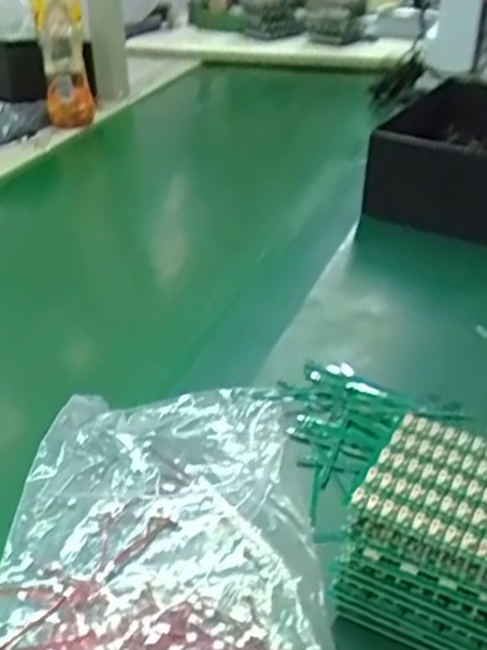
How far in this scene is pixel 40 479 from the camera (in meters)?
0.45

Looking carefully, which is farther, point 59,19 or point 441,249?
point 59,19

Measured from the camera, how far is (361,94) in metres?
1.29

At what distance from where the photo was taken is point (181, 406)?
1.722 feet

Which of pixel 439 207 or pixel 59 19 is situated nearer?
pixel 439 207

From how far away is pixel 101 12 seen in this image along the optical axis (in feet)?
3.79

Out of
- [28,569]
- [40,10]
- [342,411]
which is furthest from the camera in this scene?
[40,10]

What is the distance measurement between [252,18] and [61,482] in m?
1.32

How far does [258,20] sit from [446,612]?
4.595 ft

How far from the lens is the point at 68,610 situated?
0.37m

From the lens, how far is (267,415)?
1.685ft

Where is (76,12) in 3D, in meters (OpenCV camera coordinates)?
(-0.230, -0.429, 1.050)

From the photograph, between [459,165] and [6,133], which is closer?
[459,165]

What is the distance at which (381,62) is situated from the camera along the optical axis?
1.32 m

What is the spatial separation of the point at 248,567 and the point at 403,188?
1.840 feet

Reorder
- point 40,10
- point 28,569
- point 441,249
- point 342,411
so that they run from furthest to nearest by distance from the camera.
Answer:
1. point 40,10
2. point 441,249
3. point 342,411
4. point 28,569

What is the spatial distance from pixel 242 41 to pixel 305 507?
1.21m

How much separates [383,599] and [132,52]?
140.9cm

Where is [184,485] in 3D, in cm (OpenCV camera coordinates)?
(-3.6, 9.8, 45.4)

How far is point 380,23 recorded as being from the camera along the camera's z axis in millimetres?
1269

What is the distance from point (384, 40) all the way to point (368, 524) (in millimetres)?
1093

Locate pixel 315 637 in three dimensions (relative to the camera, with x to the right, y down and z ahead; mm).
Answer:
(36, 154, 367)

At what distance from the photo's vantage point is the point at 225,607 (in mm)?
382
